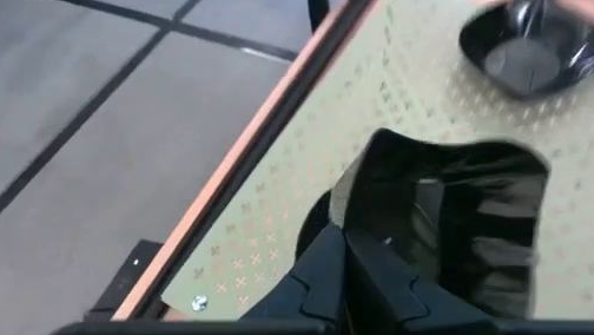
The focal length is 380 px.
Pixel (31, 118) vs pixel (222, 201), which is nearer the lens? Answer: pixel (222, 201)
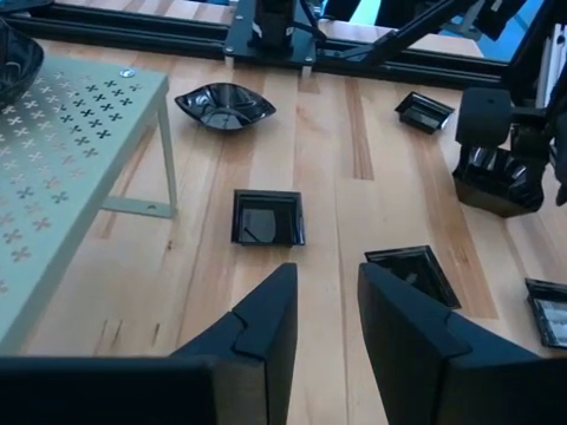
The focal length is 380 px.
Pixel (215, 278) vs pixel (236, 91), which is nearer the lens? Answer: pixel (215, 278)
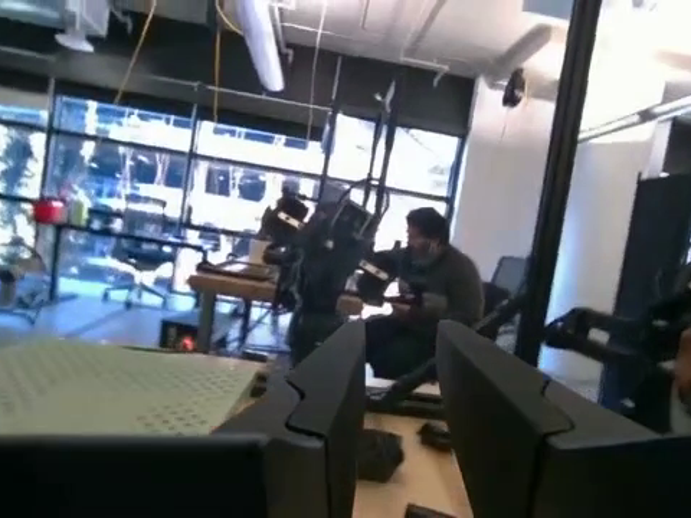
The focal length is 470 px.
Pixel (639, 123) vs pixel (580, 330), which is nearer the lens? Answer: pixel (580, 330)
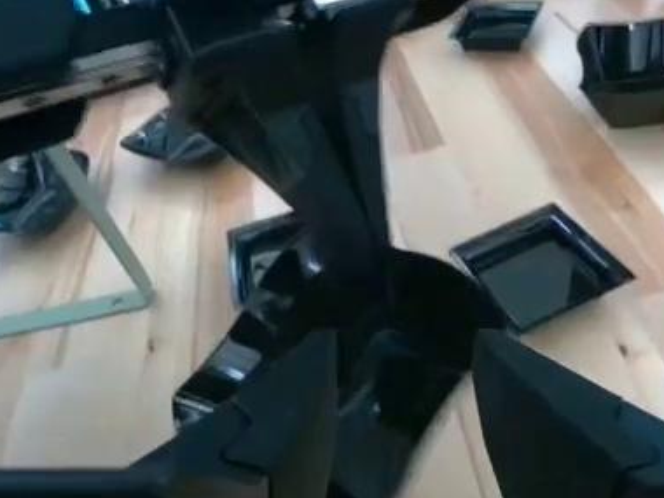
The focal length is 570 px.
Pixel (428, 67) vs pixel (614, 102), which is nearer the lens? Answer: pixel (614, 102)
